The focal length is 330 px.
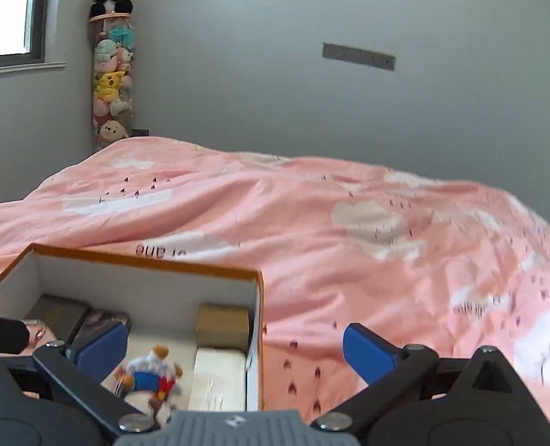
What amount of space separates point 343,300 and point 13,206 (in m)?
0.647

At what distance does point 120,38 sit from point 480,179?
8.126ft

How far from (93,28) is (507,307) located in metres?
2.435

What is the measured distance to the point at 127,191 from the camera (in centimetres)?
77.0

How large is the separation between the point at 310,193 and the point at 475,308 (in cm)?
38.4

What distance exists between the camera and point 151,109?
81.99 inches

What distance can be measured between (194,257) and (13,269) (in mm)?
266

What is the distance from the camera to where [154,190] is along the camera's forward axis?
715 mm

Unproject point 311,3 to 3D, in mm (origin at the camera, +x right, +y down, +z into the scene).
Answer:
(255, -1323, 1720)

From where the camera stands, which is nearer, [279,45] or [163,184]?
[163,184]

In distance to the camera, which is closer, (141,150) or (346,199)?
(346,199)

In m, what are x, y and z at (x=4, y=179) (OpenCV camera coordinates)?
(-1.358, -0.250, 1.300)

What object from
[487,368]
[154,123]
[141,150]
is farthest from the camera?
[154,123]

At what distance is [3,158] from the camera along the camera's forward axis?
127.4cm

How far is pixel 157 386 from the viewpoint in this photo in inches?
11.21

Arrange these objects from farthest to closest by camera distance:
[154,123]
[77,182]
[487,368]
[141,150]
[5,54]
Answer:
[154,123], [5,54], [141,150], [77,182], [487,368]

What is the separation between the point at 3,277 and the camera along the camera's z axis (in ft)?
0.958

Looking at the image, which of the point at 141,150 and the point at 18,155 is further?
the point at 18,155

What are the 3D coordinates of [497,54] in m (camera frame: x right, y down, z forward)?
(1.451, -1.092, 1.613)

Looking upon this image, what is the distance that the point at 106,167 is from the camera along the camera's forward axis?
0.876 metres

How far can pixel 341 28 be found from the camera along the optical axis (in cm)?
175.8

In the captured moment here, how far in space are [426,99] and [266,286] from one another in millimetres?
1866

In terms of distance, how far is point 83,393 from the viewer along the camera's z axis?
0.188ft
